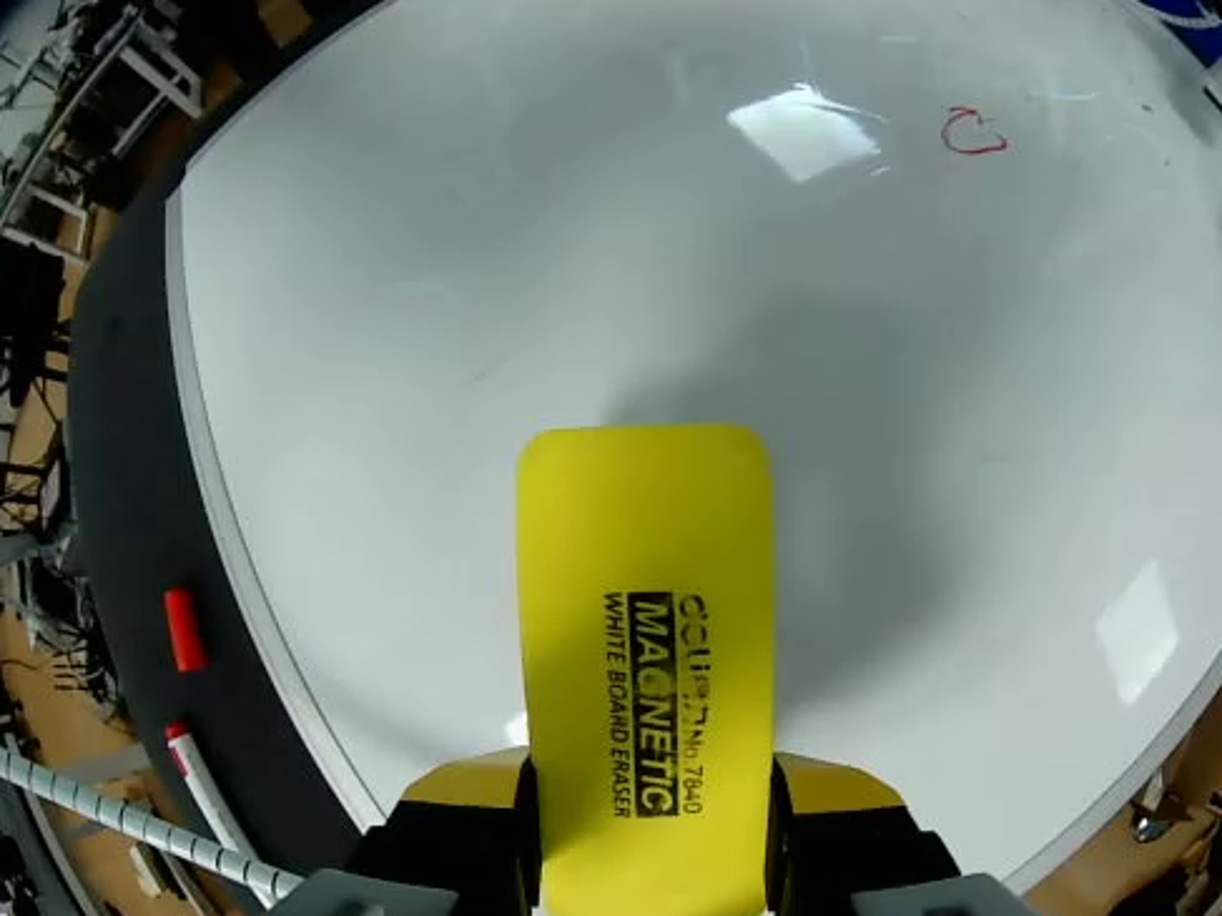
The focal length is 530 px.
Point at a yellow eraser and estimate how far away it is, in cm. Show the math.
Position in the image: (643, 523)
Edge pixels: (525, 681), (771, 676)
Apparent size = sqrt((771 - 525)^2 + (681 - 676)^2) = 246 px
Real size ≈ 4.3 cm
Distance from the camera = focal length * real size / apparent size = 530 * 4.3 / 246 = 9.3 cm
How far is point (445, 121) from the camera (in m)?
0.167
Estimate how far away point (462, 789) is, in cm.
7.9
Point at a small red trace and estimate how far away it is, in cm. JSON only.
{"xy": [967, 134], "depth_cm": 14.5}
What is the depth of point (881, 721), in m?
0.144
